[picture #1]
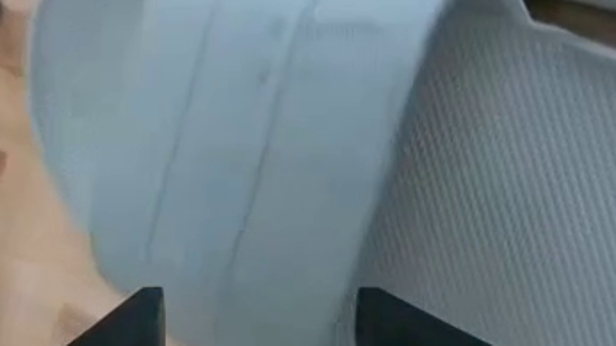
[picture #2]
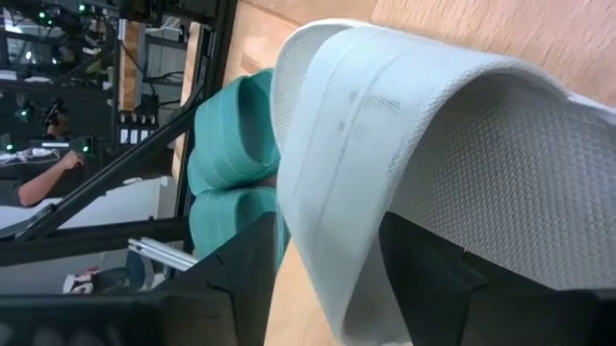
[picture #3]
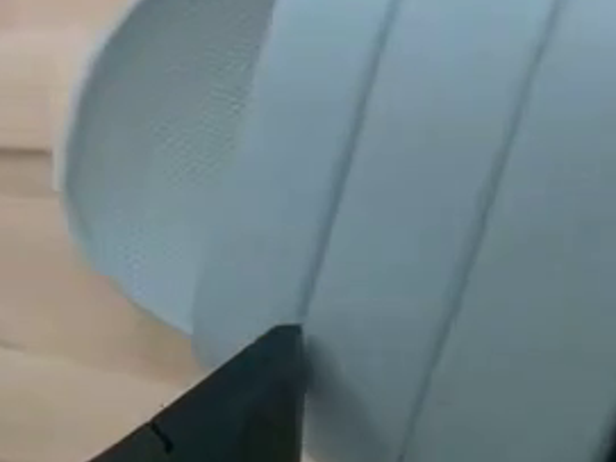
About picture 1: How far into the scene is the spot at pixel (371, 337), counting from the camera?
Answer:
About 10.1 centimetres.
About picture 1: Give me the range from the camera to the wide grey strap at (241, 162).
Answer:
It's about 11.8 centimetres away.
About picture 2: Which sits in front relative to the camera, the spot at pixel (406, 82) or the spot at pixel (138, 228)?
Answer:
The spot at pixel (406, 82) sits closer.
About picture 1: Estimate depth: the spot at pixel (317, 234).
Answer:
I'd say 11.1 centimetres.
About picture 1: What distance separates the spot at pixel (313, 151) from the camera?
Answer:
I'd estimate 11.1 centimetres.
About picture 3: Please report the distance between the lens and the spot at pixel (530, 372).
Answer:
Around 8.6 centimetres.
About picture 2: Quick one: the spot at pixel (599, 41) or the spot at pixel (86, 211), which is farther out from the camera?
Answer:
That's the spot at pixel (86, 211).
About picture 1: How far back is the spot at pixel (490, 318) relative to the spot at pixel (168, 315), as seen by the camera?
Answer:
Around 2.0 centimetres deeper.
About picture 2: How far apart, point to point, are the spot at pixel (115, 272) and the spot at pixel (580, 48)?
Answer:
It comes to 414.3 centimetres.
